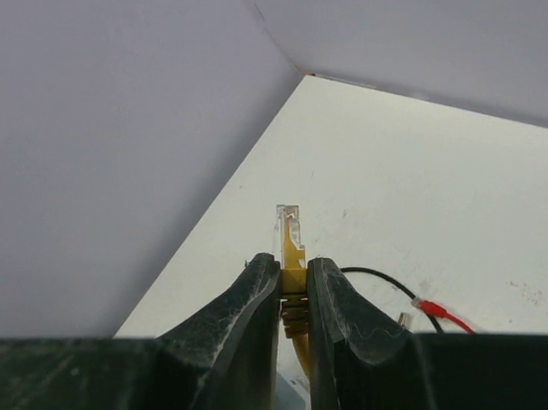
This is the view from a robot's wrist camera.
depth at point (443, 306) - 50.6cm
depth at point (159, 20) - 74.5cm
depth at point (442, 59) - 57.0cm
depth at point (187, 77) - 80.7cm
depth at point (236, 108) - 88.5cm
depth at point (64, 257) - 79.4cm
